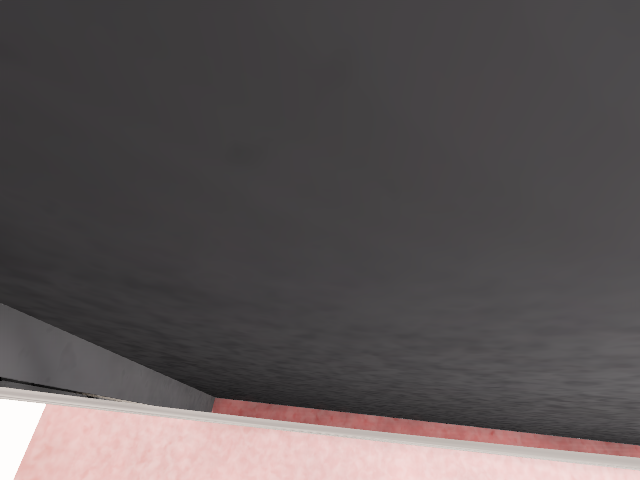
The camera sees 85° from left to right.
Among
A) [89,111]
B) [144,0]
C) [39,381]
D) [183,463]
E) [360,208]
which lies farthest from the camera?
[183,463]

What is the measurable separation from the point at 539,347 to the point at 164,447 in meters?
2.074

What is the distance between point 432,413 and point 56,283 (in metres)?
1.549

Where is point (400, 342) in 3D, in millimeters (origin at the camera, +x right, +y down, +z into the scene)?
(119, 152, 515)

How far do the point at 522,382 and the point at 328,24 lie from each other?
2.577ft

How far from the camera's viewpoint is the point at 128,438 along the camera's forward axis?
1.903m

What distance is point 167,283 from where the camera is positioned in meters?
0.389

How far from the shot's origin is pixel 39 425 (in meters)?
1.904

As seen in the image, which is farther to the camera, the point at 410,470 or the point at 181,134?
the point at 410,470

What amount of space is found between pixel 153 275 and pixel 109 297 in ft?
0.454

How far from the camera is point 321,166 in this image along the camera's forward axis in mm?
195

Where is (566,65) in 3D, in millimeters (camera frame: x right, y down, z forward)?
(93, -66, 132)

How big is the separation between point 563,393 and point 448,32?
899 millimetres

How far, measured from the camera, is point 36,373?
0.634 metres

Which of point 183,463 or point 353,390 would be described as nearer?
point 353,390

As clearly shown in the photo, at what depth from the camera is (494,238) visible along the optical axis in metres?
0.242

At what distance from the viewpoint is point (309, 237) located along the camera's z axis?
0.874 ft

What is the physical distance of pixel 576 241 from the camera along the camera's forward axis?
0.235 m

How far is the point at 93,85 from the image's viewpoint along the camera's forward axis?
16.1 cm

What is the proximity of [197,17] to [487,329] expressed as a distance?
1.403 ft

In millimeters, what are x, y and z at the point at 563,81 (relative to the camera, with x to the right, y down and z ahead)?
(96, -63, 137)

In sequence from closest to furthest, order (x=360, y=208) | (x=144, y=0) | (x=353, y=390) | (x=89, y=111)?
(x=144, y=0) < (x=89, y=111) < (x=360, y=208) < (x=353, y=390)

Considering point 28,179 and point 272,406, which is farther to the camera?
point 272,406
